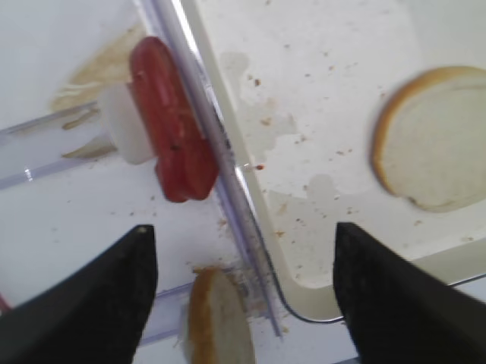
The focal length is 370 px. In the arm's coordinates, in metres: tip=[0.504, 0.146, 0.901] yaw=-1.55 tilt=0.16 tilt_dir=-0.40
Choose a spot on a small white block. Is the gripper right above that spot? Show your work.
Small white block: pixel (130, 133)
Going straight down, the gripper lands at: (231, 167)
Gap right in the image ≈ -0.051 m
Gap up in the image ≈ 0.028 m
Image right, in the arm's axes = (cos(yaw), sin(yaw)) = (cos(-1.55), sin(-1.55)) = (0.021, -1.000)
Image up, in the arm's axes = (-sin(yaw), cos(yaw)) = (1.000, 0.021)
Move = gap right × image right + gap up × image up = -0.051 × (0.021, -1.000) + 0.028 × (1.000, 0.021) = (0.027, 0.052) m
Goal = tip + move = (0.504, 0.146) + (0.027, 0.052) = (0.531, 0.198) m
Distance to move = √(0.027² + 0.052²) = 0.059 m
Lined up (within 0.02 m)? 0.059 ≥ 0.02, so no
